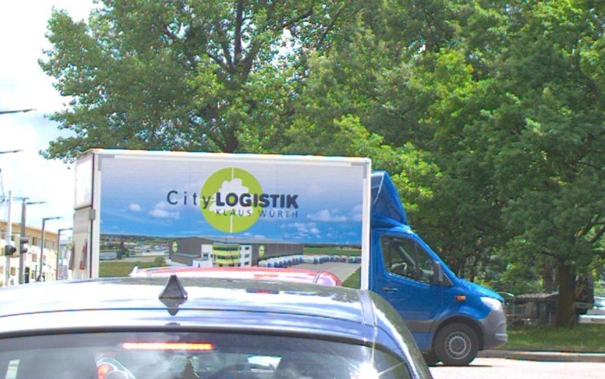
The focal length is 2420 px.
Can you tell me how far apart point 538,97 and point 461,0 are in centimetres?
639

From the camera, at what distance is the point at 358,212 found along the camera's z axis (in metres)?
38.2

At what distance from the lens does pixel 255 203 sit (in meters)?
37.9

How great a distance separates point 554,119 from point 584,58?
326 centimetres

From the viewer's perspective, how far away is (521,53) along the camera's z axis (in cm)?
6740

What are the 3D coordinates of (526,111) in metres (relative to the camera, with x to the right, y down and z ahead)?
(5.74, -1.98, 62.26)

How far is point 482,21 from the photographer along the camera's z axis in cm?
7009

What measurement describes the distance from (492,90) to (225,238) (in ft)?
95.5

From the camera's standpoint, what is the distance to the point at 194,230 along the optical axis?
1485 inches

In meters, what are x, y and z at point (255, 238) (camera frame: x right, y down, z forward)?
(-0.73, 0.76, 37.92)

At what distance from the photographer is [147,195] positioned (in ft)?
123

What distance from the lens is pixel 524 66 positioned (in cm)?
6598

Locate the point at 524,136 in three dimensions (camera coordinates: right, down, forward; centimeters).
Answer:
(573, -137, 6265)

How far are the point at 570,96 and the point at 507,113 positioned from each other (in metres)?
6.93

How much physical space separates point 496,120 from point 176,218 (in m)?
29.0

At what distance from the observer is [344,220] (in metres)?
38.2

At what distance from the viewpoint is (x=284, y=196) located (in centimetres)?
3801

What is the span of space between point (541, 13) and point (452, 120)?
5.35 meters
